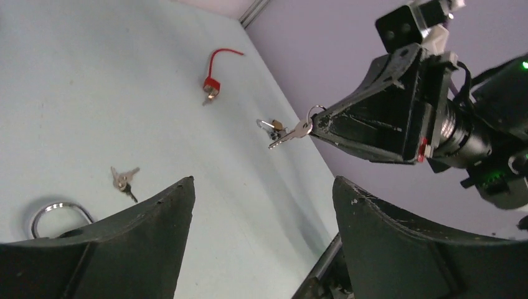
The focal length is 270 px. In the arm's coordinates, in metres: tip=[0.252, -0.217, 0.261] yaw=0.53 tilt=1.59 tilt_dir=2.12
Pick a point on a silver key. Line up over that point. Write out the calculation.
Silver key: at (303, 128)
Where the gripper would land: (109, 282)
Offset right in the picture ≈ 0.034 m
Offset up in the picture ≈ 0.064 m
Picture right, in the arm's axes = (cos(yaw), sin(yaw)) = (cos(0.53), sin(0.53)) = (0.863, 0.506)
Picture up, in the arm's axes = (-sin(yaw), cos(yaw)) = (-0.506, 0.863)
Move = offset right × picture right + offset up × picture up = 0.034 × (0.863, 0.506) + 0.064 × (-0.506, 0.863) = (-0.003, 0.072) m
Goal = tip + move = (0.252, -0.217) + (-0.003, 0.072) = (0.249, -0.145) m
Length of the move = √((-0.003)² + 0.072²) = 0.072 m
Lined up to begin with (within 0.02 m)? 0.072 ≥ 0.02, so no
